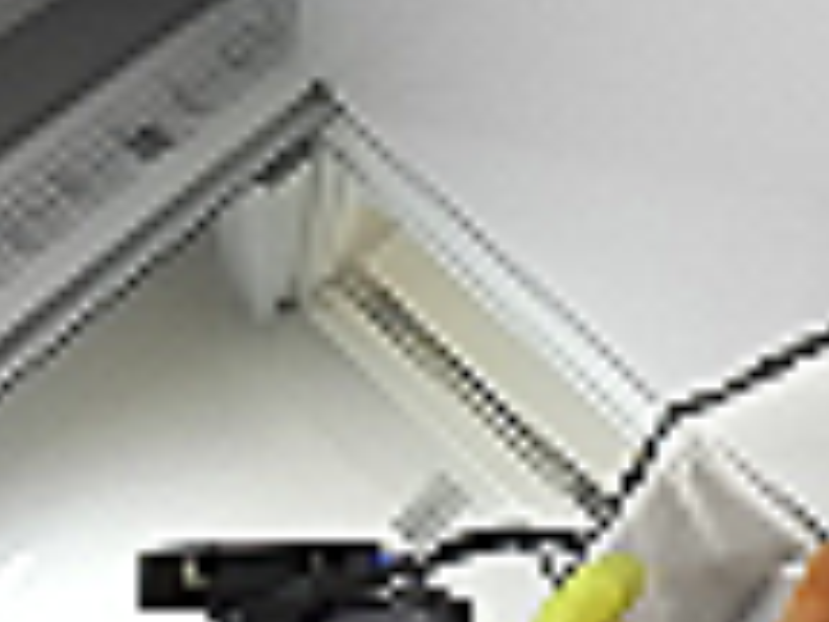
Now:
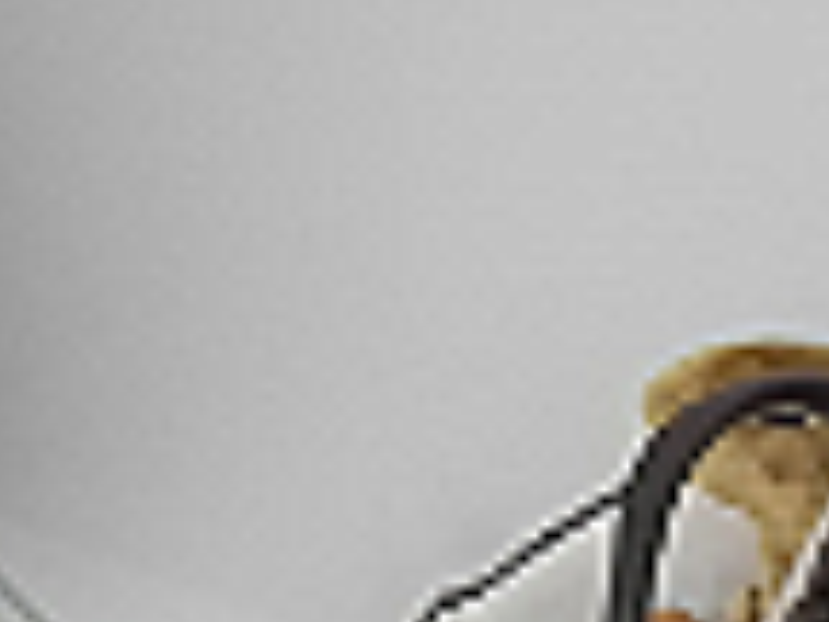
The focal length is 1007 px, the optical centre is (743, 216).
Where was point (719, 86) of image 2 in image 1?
out of view
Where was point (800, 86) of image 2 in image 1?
out of view
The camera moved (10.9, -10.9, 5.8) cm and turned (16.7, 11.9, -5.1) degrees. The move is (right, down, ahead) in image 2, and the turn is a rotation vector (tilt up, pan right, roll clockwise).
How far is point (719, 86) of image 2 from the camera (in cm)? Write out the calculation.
Same point in image 1: out of view, so can't triangulate
Depth by eye ~ 43.3 cm
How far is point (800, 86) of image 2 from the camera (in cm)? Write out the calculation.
Same point in image 1: out of view, so can't triangulate
Depth by eye ~ 41.3 cm
